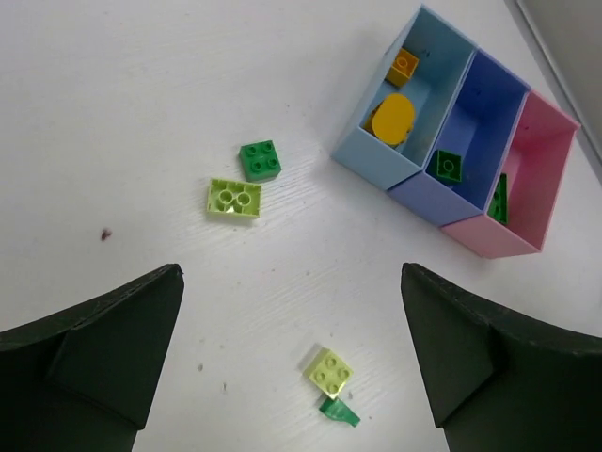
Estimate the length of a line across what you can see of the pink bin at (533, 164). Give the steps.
True size ~ 18.0 cm
Edge pixels: (481, 255), (570, 117)
Size in the image = sqrt((570 - 481)**2 + (255 - 117)**2) = 164 px
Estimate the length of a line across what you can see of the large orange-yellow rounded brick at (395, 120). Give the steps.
True size ~ 4.1 cm
Edge pixels: (378, 108), (410, 130)
Size in the image = sqrt((410 - 378)**2 + (130 - 108)**2) = 39 px
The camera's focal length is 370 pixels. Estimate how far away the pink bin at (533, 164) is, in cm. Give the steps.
Depth = focal length * true size / size in the image = 370 * 18.0 / 164 = 40.6 cm
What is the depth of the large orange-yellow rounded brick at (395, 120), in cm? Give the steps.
Depth = focal length * true size / size in the image = 370 * 4.1 / 39 = 38.9 cm
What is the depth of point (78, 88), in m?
0.333
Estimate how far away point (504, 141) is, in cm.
37.7
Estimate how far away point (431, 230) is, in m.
0.411
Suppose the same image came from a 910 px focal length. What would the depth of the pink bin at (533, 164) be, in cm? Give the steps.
Depth = focal length * true size / size in the image = 910 * 18.0 / 164 = 99.9 cm
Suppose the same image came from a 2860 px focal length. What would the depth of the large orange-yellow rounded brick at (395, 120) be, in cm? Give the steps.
Depth = focal length * true size / size in the image = 2860 * 4.1 / 39 = 300.7 cm
